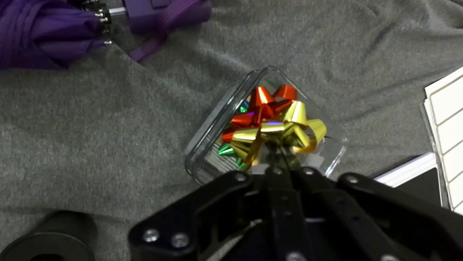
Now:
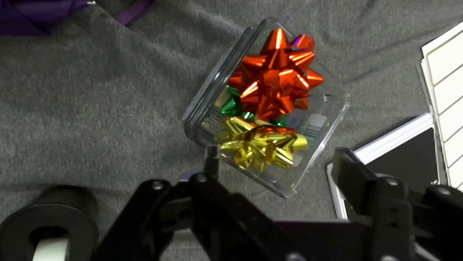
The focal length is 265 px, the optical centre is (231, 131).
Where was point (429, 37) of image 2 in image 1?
[432, 78]
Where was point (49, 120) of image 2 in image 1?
[59, 147]
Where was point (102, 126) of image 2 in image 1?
[108, 154]
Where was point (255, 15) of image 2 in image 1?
[261, 53]
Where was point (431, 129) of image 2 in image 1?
[434, 169]
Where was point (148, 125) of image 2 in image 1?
[151, 155]
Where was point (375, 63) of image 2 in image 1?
[378, 102]
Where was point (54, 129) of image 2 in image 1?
[63, 155]
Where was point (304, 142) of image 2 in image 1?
moved
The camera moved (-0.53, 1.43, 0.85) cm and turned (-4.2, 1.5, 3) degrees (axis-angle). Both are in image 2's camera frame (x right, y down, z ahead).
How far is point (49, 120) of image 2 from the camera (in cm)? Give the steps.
Match in image 1: (59, 147)
Lens distortion: small
Without the rotation = (59, 147) rotated by (4.2, -1.5, -3) degrees = (50, 137)
Parallax in y = 137 − 120 = 17 px
Pixels from centre = 137 − 131 = 6 px
Depth = (focal length × move down − pixels from centre × move ahead) / parallax = (265 × 1.43 − 6 × 0.85) / 17 = (378.95 − 5.1) / 17 = 373.85 / 17 = 22.0 cm
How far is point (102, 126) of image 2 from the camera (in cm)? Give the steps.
Match in image 1: (108, 154)
Lens distortion: small
Without the rotation = (108, 154) rotated by (4.2, -1.5, -3) degrees = (101, 141)
Parallax in y = 141 − 126 = 15 px
Pixels from centre = 141 − 131 = 10 px
Depth = (focal length × move down − pixels from centre × move ahead) / parallax = (265 × 1.43 − 10 × 0.85) / 15 = (378.95 − 8.5) / 15 = 370.45 / 15 = 24.7 cm
